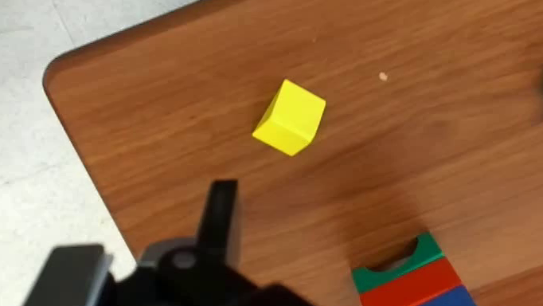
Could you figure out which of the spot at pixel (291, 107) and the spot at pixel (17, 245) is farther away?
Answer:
the spot at pixel (17, 245)
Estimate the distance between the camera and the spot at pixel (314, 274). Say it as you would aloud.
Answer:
forty-one centimetres
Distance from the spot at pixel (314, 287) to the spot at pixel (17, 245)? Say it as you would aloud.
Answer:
one hundred four centimetres
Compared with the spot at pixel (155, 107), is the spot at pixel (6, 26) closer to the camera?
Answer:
nope
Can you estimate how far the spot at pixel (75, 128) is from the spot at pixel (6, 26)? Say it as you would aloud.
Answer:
eighty-three centimetres
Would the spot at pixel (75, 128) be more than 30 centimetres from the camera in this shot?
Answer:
yep
